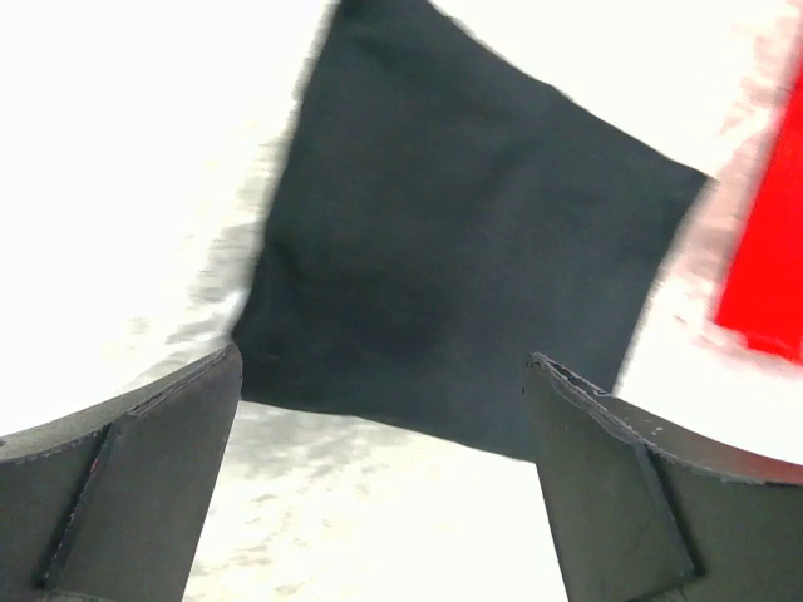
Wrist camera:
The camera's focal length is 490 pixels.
Depth-wise, along the approach, the black cloth at (464, 225) lies in front of the fingers by 133 millimetres.
The lateral offset of the black cloth at (464, 225) from the gripper fingertips is 41 millimetres right.
